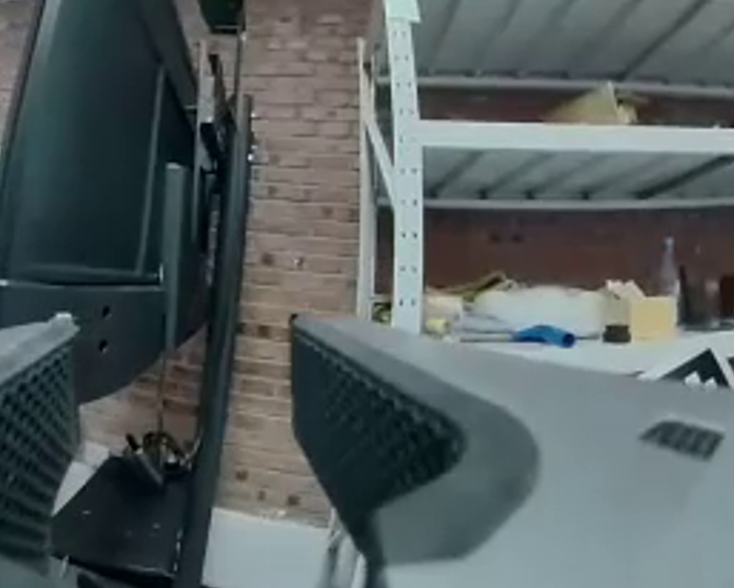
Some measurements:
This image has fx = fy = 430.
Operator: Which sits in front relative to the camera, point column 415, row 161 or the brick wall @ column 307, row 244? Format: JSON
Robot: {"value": "point column 415, row 161"}
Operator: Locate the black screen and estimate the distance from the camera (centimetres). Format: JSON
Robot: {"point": [101, 92], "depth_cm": 34}
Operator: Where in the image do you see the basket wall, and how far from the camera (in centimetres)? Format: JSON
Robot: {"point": null, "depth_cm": null}
